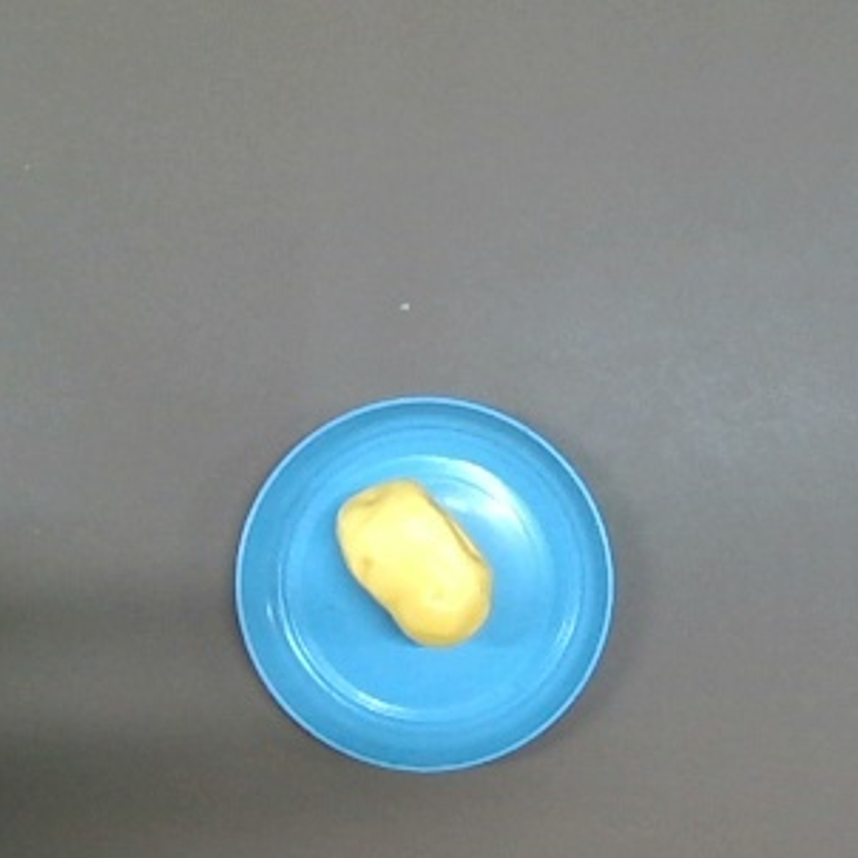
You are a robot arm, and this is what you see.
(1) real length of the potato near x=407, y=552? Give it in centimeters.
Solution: 9.3 cm.
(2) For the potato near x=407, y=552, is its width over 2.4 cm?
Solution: Yes.
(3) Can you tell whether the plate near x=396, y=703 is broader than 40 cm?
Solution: No.
